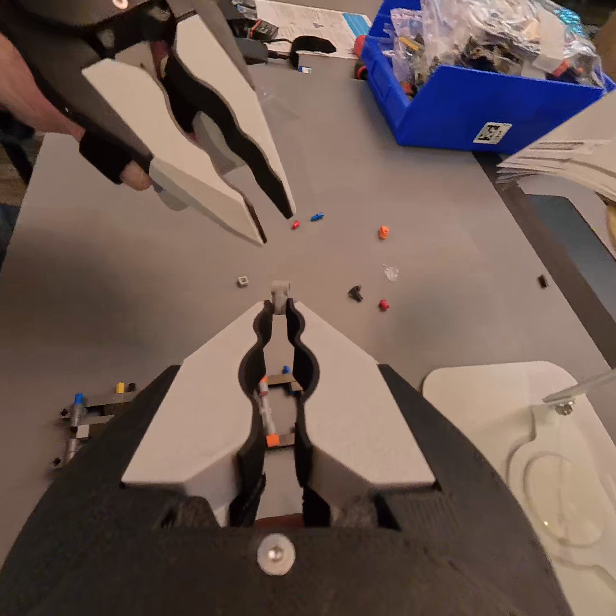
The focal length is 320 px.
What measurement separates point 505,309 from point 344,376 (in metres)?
0.343

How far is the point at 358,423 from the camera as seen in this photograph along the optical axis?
7.5 centimetres

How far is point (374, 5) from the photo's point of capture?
2.770 feet

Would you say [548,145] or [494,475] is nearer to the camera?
[494,475]

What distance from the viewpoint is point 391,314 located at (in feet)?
1.073

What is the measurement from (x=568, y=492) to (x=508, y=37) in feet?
1.594

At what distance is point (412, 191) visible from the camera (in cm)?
44.7

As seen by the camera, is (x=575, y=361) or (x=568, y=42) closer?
(x=575, y=361)

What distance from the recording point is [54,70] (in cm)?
12.7

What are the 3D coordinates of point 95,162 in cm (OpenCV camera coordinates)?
(-11.2, -7.5, 16.3)

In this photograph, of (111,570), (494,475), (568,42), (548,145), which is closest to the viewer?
(111,570)

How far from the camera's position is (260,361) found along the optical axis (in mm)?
102

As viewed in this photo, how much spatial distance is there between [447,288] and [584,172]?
0.167m

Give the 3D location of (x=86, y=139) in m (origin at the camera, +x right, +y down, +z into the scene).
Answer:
(-0.109, -0.081, 0.154)

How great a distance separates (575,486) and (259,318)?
0.303 m

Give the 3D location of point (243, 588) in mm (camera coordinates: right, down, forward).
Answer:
(-9, 40, 42)

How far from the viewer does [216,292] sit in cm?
29.2

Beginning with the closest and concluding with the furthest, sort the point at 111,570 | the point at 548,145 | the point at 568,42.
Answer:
the point at 111,570
the point at 548,145
the point at 568,42

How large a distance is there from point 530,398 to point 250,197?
0.347 m

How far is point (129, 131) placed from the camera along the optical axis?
0.139 m

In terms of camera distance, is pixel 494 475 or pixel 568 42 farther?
pixel 568 42

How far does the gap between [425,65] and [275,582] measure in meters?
0.598

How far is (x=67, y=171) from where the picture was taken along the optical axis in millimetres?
327
